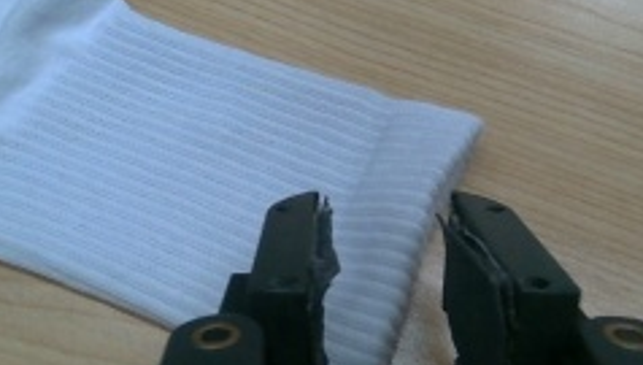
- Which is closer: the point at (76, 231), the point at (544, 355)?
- the point at (544, 355)
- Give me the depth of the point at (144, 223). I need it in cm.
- 13.8 centimetres
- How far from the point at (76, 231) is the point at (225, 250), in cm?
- 3.6 centimetres
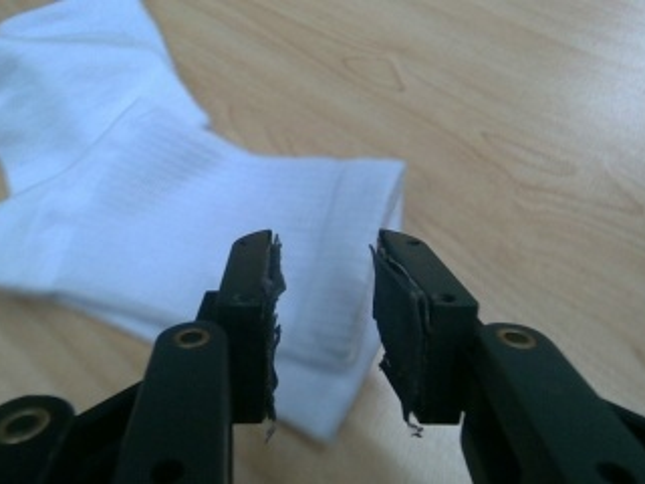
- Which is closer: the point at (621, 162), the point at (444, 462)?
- the point at (444, 462)
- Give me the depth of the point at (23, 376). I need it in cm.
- 14.0 centimetres
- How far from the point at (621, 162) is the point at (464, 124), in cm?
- 5.9 centimetres
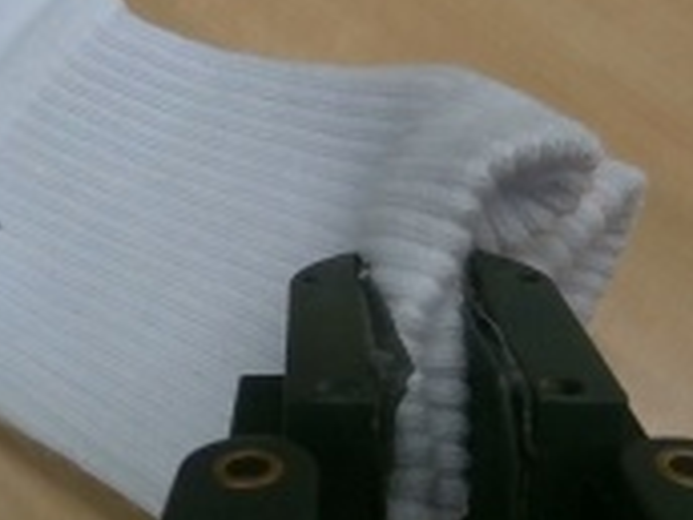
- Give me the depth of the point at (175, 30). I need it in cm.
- 18.1 centimetres
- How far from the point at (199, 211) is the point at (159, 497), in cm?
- 4.8 centimetres
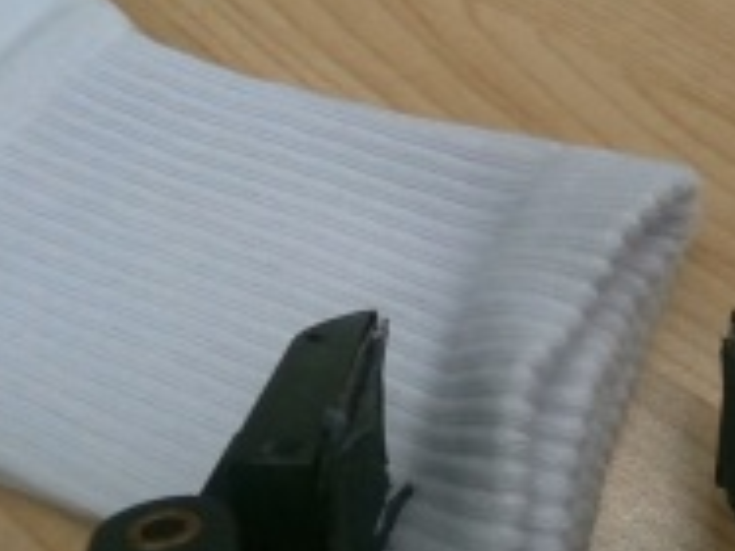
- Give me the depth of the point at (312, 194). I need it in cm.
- 13.1 centimetres
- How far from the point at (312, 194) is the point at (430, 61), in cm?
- 3.7 centimetres
